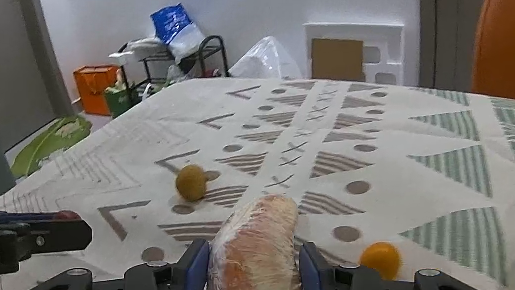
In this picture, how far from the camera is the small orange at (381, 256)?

Approx. 19 centimeters.

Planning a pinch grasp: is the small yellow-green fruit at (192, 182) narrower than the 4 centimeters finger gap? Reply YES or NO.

YES.

